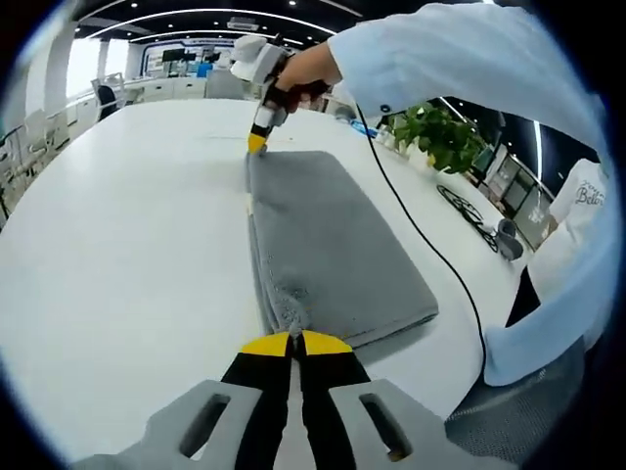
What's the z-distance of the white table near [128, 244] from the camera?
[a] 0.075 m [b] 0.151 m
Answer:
[b]
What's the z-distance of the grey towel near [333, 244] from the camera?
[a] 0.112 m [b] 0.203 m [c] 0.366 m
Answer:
[b]
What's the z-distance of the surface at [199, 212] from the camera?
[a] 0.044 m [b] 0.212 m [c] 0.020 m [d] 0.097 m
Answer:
[b]
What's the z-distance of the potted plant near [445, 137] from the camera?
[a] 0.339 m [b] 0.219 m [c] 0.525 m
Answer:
[c]
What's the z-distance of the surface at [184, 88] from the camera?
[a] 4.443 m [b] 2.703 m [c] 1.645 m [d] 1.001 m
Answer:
[c]
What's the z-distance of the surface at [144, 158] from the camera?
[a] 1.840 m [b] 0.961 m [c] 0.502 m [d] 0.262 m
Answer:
[d]
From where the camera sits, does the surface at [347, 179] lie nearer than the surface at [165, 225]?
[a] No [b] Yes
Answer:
[a]
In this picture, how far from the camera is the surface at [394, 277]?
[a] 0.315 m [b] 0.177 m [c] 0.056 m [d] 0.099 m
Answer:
[b]
